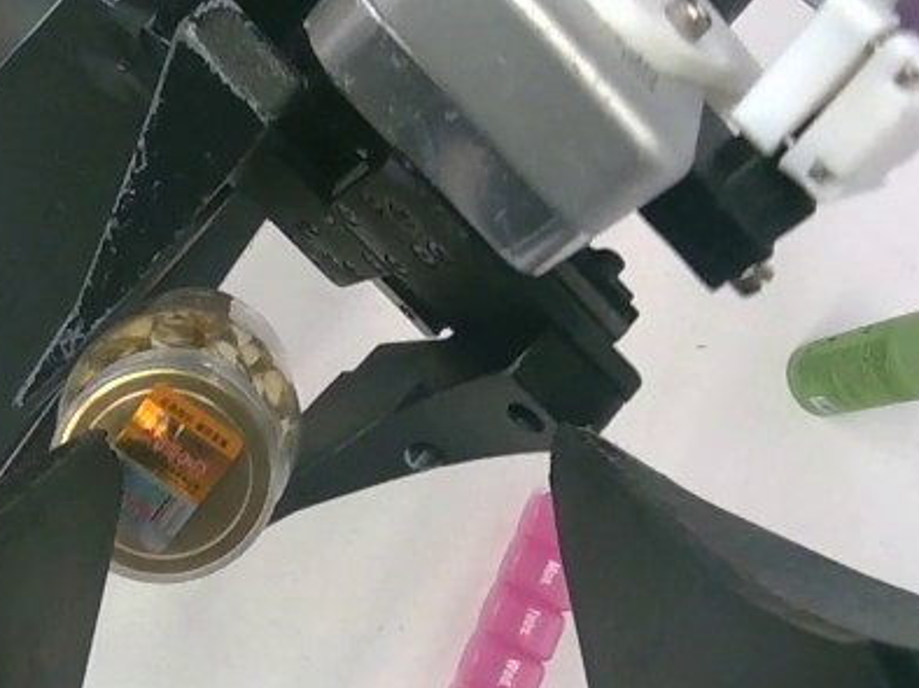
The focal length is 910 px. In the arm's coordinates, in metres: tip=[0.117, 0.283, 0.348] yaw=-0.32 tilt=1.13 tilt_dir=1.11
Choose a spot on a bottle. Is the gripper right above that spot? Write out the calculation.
Bottle: at (178, 434)
Spot straight below the gripper: (297, 469)
Gap right in the image ≈ -0.024 m
Gap up in the image ≈ 0.005 m
Image right, in the arm's axes = (cos(yaw), sin(yaw)) = (cos(-0.32), sin(-0.32)) = (0.949, -0.315)
Image up, in the arm's axes = (-sin(yaw), cos(yaw)) = (0.315, 0.949)
Move = gap right · image right + gap up · image up = -0.024 · (0.949, -0.315) + 0.005 · (0.315, 0.949) = (-0.021, 0.012) m
Target = tip + move = (0.117, 0.283) + (-0.021, 0.012) = (0.096, 0.295) m
Length of the move = √((-0.021)² + 0.012²) = 0.024 m
Lined up (within 0.02 m)? 0.024 ≥ 0.02, so no
